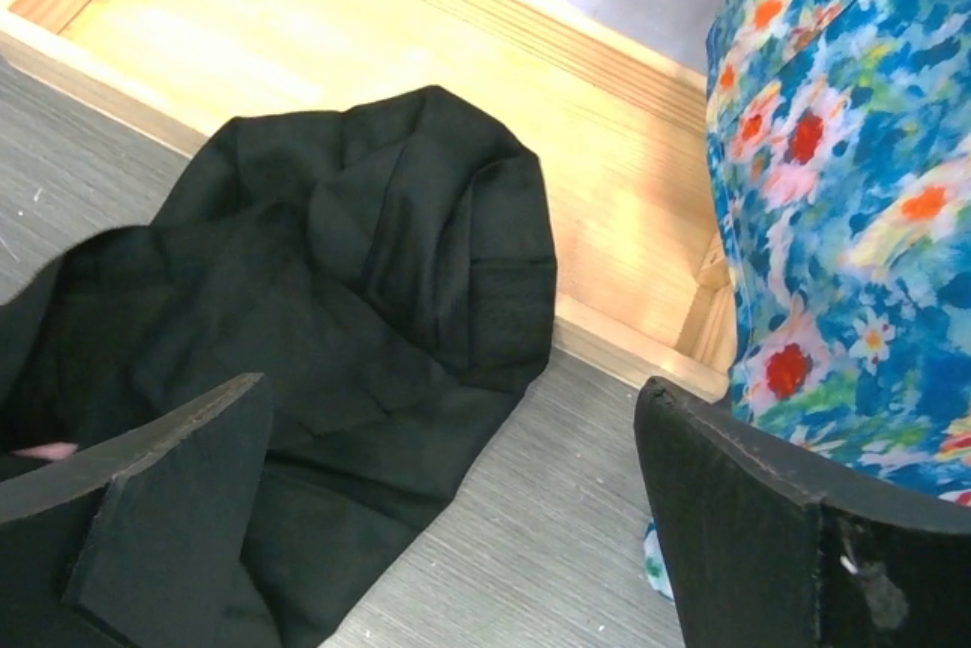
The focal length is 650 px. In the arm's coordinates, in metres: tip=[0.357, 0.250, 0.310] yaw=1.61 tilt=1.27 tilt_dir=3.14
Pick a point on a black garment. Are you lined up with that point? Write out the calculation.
Black garment: pixel (338, 265)
Spot straight below the gripper: (400, 509)
Gap right in the picture ≈ -0.045 m
Gap up in the picture ≈ 0.144 m
Picture right, in the arm's axes = (cos(yaw), sin(yaw)) = (cos(1.61), sin(1.61)) = (-0.039, 0.999)
Picture up, in the arm's axes = (-sin(yaw), cos(yaw)) = (-0.999, -0.039)
Move = gap right × picture right + gap up × picture up = -0.045 × (-0.039, 0.999) + 0.144 × (-0.999, -0.039) = (-0.142, -0.051) m
Goal = tip + move = (0.357, 0.250) + (-0.142, -0.051) = (0.215, 0.199) m
Distance to move = √((-0.142)² + (-0.051)²) = 0.151 m
Lined up (within 0.02 m)? 0.151 ≥ 0.02, so no
